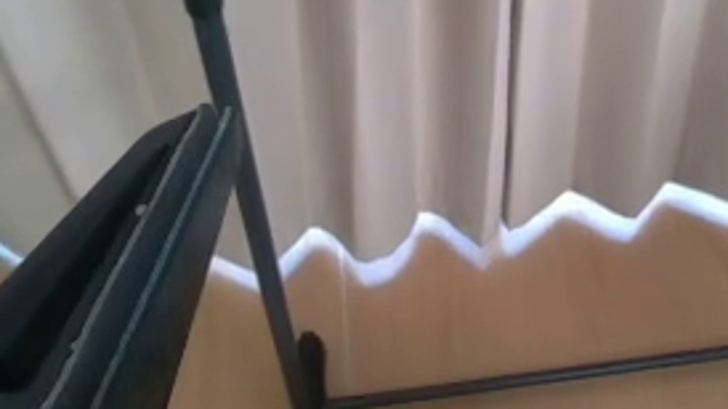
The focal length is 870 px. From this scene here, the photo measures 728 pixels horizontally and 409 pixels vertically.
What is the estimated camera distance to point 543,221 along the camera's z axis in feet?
4.780

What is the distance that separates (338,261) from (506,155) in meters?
0.351

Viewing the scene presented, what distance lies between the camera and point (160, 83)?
1.175 m

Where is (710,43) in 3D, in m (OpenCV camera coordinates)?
(0.512, -0.238, 1.220)

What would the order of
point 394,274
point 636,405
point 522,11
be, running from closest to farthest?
point 522,11
point 636,405
point 394,274

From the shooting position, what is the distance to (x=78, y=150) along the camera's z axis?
1213mm

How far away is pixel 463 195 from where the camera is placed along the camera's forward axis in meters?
1.345

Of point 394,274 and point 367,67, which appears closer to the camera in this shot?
point 367,67

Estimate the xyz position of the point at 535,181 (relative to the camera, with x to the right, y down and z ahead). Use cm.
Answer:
(26.8, -3.6, 133.4)

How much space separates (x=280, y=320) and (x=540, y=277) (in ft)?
2.011

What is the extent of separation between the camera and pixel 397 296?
139.5cm

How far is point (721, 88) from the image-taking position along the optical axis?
1.263 metres

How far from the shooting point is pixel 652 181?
1383 millimetres

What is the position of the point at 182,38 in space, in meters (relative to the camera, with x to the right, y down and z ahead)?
(-0.219, -0.205, 1.098)

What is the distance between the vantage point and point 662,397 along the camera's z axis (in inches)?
48.44

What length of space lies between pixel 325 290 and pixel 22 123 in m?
0.499

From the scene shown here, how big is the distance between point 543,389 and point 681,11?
0.574m

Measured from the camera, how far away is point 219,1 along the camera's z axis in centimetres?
62.1

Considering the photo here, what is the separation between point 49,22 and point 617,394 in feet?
2.971

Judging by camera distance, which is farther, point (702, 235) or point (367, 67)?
point (702, 235)

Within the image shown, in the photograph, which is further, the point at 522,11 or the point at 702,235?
the point at 702,235

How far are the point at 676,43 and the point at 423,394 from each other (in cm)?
61.8

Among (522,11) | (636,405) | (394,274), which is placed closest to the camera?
(522,11)
